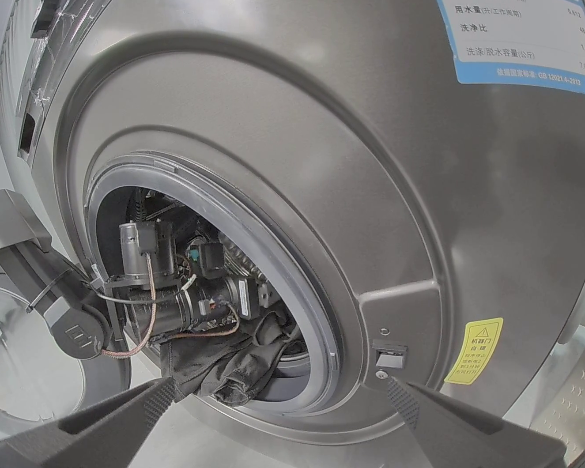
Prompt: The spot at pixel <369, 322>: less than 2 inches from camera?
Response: Nope.

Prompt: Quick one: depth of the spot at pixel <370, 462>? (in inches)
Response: 8.3

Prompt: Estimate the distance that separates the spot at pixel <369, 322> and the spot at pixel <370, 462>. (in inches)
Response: 10.8

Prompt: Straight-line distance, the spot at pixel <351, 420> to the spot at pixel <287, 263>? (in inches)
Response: 7.2

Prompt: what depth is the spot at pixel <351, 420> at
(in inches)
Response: 7.0

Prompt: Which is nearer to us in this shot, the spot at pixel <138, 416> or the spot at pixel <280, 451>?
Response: spot at pixel <138, 416>

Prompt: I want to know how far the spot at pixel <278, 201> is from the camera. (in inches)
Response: 4.5

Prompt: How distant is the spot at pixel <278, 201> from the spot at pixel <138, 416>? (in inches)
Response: 4.3

